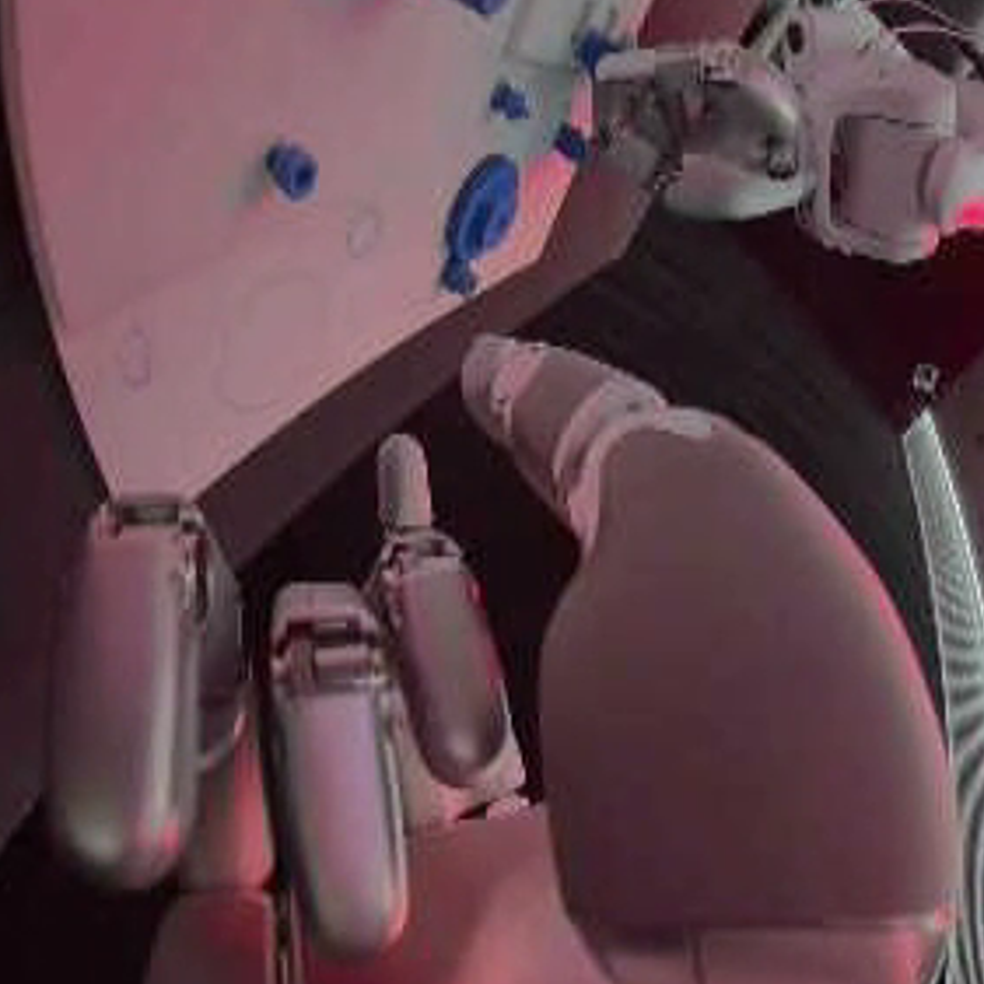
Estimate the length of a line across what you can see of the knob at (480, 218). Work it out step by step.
Actual span ~ 7.6 cm
Edges: (448, 284), (510, 158)
Apparent span = sqrt((510 - 448)**2 + (284 - 158)**2) = 140 px
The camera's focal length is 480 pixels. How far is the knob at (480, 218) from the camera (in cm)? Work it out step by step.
Depth = focal length * actual span / apparent span = 480 * 7.6 / 140 = 26.1 cm
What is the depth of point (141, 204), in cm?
9.1
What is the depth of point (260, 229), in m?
0.141
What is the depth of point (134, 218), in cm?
9.1
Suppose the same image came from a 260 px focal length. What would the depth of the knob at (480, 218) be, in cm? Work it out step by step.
Depth = focal length * actual span / apparent span = 260 * 7.6 / 140 = 14.1 cm
